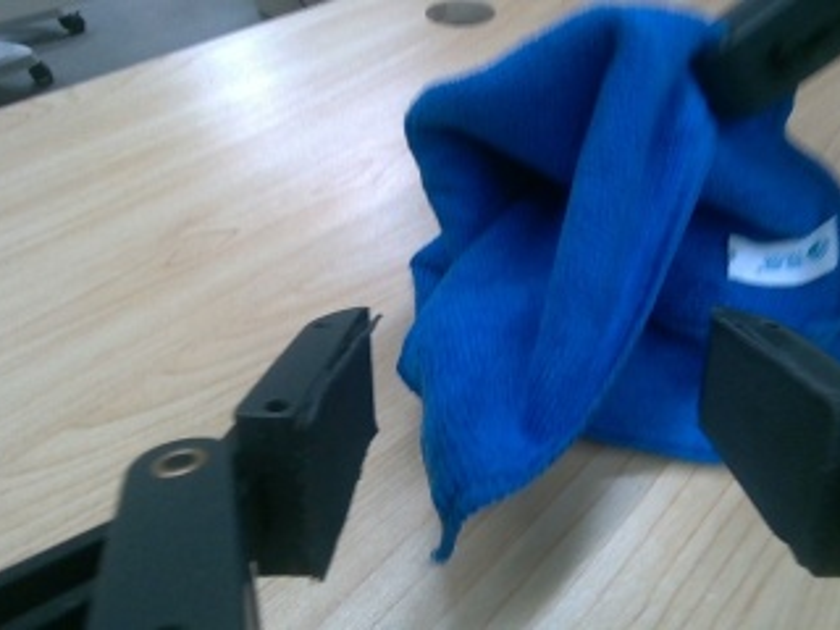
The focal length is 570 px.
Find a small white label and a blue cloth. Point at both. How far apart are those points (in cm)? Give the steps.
Small white label: pixel (780, 263), depth ~ 19.1 cm
Blue cloth: pixel (607, 195), depth ~ 13.0 cm
Difference across the image ~ 7.3 cm
Depth difference = 19.1 - 13.0 = 6.1 cm
Straight-line distance = sqrt(difference across the image**2 + depth difference**2) = sqrt(7.3**2 + 6.1**2) = 9.5 cm
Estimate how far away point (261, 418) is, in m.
0.064
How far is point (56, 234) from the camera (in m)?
0.241
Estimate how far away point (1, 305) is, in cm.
21.4
